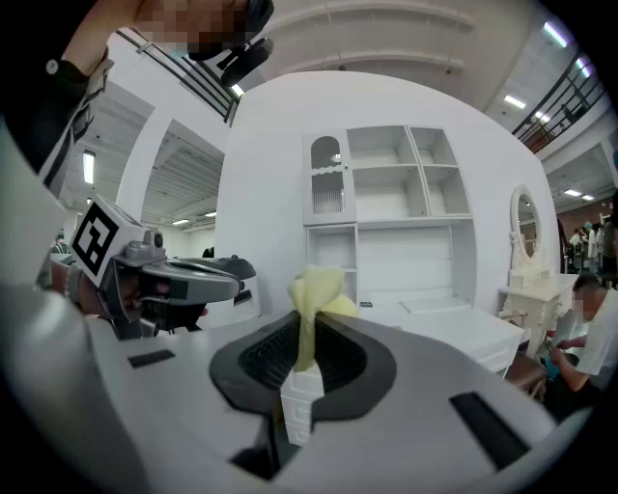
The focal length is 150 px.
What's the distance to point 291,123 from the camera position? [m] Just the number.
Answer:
1.216
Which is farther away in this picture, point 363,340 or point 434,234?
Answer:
point 434,234
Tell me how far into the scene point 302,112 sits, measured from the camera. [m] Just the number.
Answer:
1.189
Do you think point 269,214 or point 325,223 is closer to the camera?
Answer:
point 325,223
